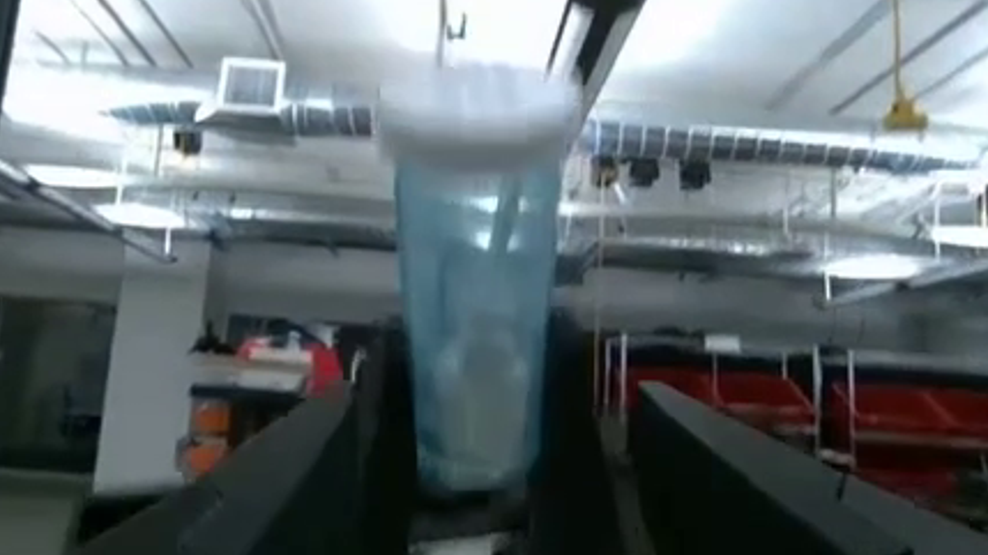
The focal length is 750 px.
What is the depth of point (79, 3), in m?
3.54
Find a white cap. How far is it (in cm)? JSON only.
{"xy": [475, 118], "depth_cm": 8.3}
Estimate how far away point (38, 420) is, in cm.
495.4
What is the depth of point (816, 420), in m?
4.10
